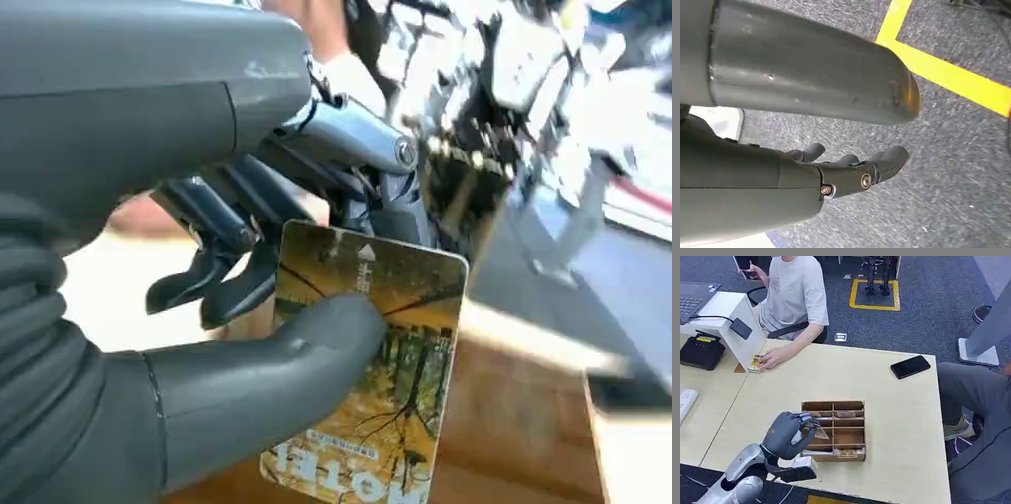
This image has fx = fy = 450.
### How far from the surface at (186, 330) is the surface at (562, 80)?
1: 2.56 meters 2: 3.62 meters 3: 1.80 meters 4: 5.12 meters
3

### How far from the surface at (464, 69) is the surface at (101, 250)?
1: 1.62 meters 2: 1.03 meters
1

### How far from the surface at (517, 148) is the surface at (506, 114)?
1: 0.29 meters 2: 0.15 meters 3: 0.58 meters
2

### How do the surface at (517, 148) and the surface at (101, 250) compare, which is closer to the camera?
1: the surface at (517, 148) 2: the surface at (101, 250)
2

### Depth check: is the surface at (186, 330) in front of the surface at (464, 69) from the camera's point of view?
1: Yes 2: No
1

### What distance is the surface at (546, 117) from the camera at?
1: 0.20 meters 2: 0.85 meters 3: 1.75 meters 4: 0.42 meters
3

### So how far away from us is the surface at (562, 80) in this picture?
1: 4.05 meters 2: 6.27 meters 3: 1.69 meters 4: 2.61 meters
3

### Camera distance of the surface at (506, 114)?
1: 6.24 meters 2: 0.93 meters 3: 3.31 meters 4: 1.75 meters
4

